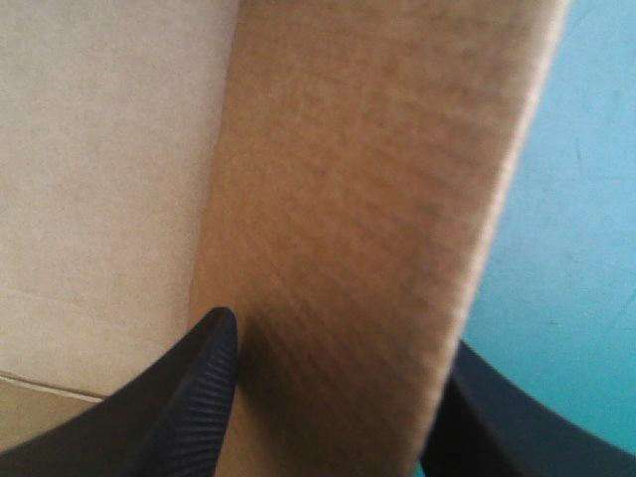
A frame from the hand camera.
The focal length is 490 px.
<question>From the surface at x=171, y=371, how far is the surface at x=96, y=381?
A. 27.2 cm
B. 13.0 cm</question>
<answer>B</answer>
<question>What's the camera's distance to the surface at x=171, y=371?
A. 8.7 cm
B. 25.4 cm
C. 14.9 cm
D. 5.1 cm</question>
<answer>A</answer>
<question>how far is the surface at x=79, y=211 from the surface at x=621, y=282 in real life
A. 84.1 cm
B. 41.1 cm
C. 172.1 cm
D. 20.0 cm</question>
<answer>D</answer>
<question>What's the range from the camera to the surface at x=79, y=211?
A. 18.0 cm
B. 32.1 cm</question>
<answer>A</answer>
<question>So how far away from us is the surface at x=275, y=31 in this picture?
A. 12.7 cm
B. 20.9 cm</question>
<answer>A</answer>
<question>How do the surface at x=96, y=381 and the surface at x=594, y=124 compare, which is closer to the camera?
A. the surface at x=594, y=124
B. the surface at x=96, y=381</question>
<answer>A</answer>
